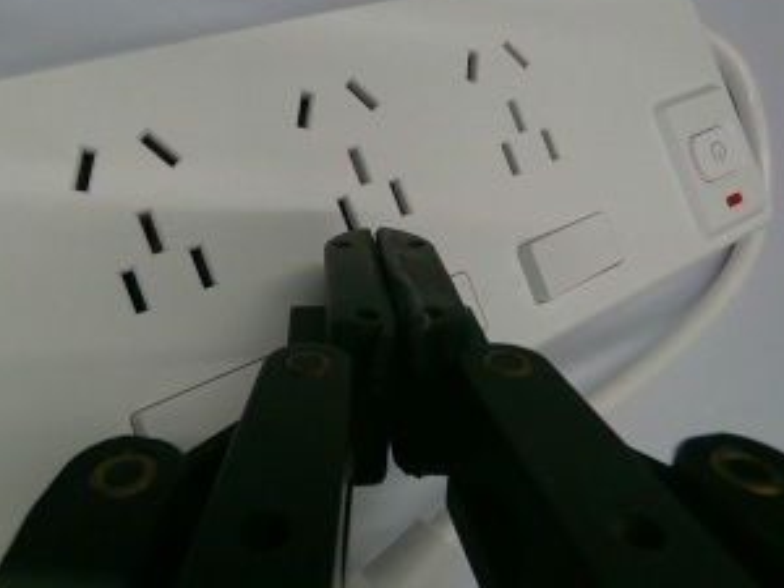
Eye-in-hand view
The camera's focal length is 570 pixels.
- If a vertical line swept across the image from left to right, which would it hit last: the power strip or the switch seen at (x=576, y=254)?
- the switch
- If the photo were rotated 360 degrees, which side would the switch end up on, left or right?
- right
